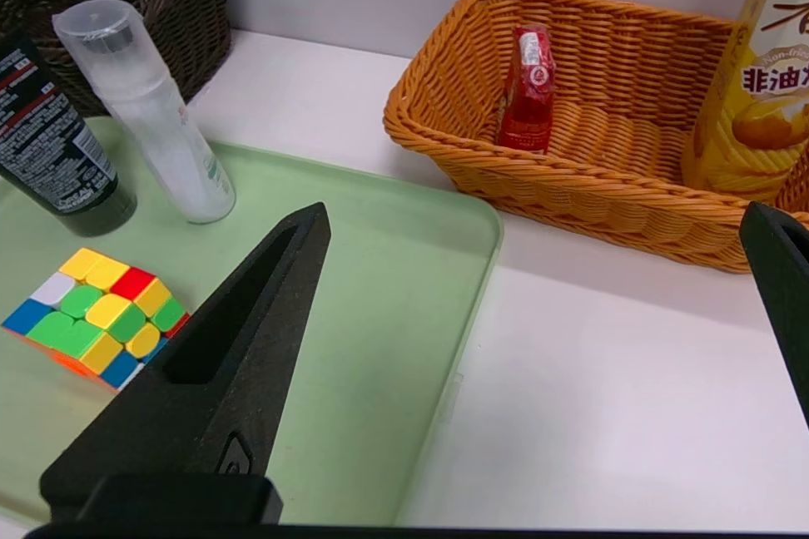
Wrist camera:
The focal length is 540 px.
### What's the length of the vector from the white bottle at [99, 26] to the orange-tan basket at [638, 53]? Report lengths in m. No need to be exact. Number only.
0.35

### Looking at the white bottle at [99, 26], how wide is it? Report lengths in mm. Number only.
37

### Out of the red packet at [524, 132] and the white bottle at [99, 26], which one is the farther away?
red packet

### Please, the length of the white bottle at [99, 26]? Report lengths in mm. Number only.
153

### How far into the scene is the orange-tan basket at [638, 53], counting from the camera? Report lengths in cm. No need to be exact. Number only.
42

